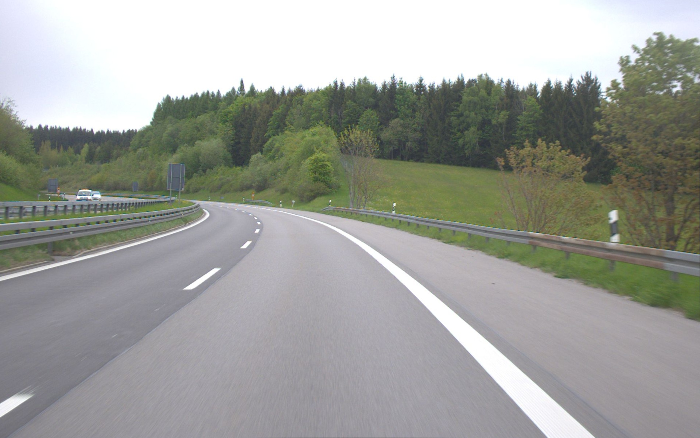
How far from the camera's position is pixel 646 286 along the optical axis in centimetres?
1970

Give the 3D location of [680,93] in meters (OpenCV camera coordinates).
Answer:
(11.63, -4.20, 43.64)

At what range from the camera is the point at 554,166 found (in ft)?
212

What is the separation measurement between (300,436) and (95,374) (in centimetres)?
336

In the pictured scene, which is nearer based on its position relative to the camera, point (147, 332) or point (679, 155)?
point (147, 332)

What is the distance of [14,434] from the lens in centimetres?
792

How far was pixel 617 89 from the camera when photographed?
42910 mm

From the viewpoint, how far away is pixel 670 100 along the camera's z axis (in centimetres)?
3956

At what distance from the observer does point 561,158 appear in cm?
6289

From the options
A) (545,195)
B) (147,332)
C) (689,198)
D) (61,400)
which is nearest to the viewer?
(61,400)

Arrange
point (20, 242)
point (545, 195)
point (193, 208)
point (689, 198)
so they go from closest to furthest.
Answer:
point (20, 242) < point (689, 198) < point (545, 195) < point (193, 208)

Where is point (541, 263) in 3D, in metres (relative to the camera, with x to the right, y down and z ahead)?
(4.38, 1.09, 28.16)

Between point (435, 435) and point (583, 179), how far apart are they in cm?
5961

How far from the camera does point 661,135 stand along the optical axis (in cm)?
4053

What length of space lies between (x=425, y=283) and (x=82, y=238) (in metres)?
15.8

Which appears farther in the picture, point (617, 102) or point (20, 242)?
point (617, 102)

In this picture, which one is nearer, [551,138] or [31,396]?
[31,396]

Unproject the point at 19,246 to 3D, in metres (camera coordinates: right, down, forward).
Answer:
(-7.47, 0.71, 28.47)

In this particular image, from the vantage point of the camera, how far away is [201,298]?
18.4 meters

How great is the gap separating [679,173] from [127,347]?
112ft

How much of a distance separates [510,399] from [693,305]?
8344 mm

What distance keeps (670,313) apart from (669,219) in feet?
78.0

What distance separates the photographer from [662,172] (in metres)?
41.3
